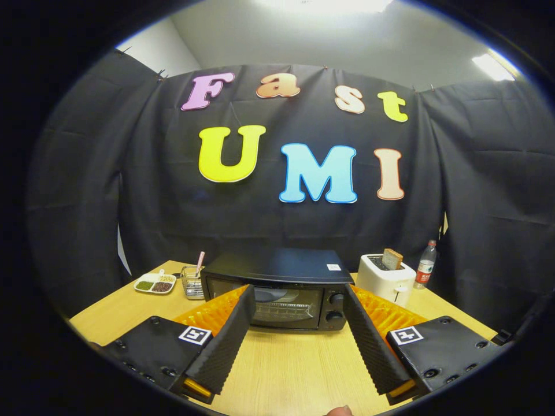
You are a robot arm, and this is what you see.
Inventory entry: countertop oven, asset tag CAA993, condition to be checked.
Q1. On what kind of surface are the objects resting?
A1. A light wooden tabletop

Q2. If you measured from the camera, would the white pop-up toaster near (385, 279) or the plastic bottle near (426, 264) be closer?
A2. The white pop-up toaster.

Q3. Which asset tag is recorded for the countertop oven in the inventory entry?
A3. The recorded asset tag is CAA993.

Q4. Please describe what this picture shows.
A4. A two-fingered gripper faces a table holding kitchen appliances and a few other items, with colourful letters mounted on a dark curtain behind them.

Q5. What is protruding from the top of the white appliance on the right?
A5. A slice of bread

